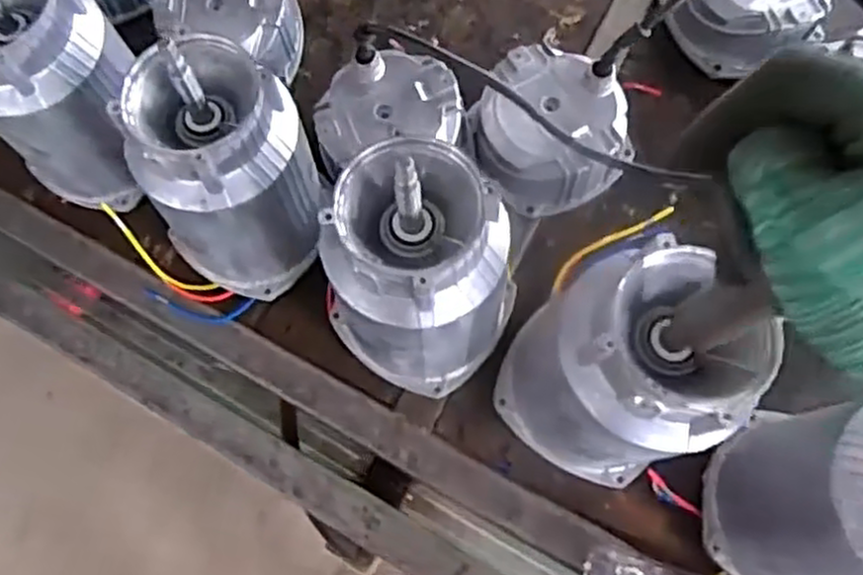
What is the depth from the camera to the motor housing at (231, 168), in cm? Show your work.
Edges: (154, 43), (294, 285)
True size across the line of sight ≈ 20.8 cm
Size in the image = √((294 − 154)² + (285 − 43)²) = 280 px
Focal length ≈ 750 px
Depth = focal length × true size / size in the image = 750 × 20.8 / 280 = 55.7 cm
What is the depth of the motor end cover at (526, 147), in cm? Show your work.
Edges: (544, 42), (544, 218)
True size across the line of sight ≈ 14.9 cm
Size in the image = 218 − 42 = 176 px
Depth = focal length × true size / size in the image = 750 × 14.9 / 176 = 63.5 cm
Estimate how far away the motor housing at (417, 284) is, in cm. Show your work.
Edges: (417, 138), (417, 395)
True size across the line of sight ≈ 18.1 cm
Size in the image = 395 − 138 = 257 px
Depth = focal length × true size / size in the image = 750 × 18.1 / 257 = 52.8 cm
